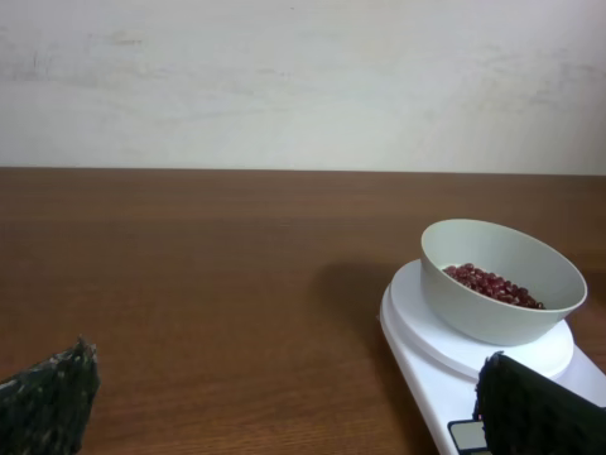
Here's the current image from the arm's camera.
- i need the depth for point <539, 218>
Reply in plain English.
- The estimated depth of point <539, 218> from the camera is 23.7 inches.
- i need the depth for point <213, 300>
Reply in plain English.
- The estimated depth of point <213, 300> from the camera is 14.3 inches.
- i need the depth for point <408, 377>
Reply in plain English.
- The estimated depth of point <408, 377> from the camera is 11.6 inches.
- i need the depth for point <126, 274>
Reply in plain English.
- The estimated depth of point <126, 274> from the camera is 14.9 inches.
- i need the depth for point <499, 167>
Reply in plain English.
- The estimated depth of point <499, 167> from the camera is 29.2 inches.
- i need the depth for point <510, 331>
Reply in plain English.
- The estimated depth of point <510, 331> from the camera is 11.2 inches.
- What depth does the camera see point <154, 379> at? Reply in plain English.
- The depth of point <154, 379> is 11.3 inches.
